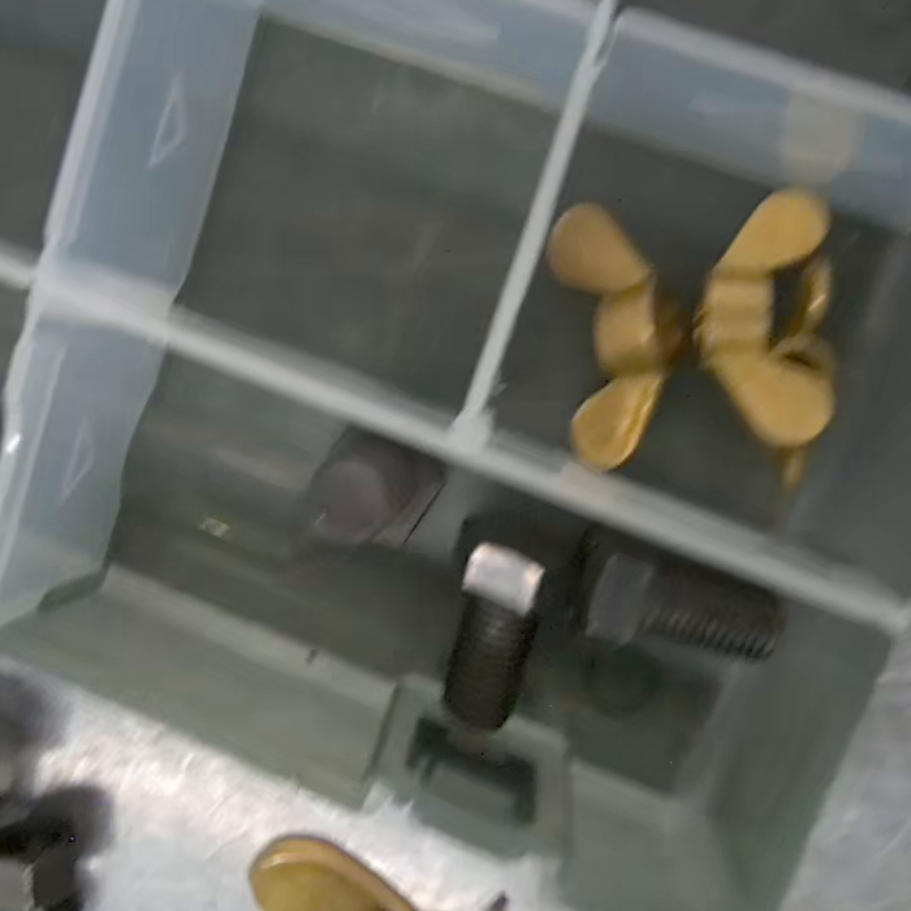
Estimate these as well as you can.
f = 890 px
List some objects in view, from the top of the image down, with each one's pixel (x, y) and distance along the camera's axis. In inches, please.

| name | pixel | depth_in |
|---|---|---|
| silver nut | [500, 574] | 6.7 |
| black hex bolt | [629, 592] | 6.6 |

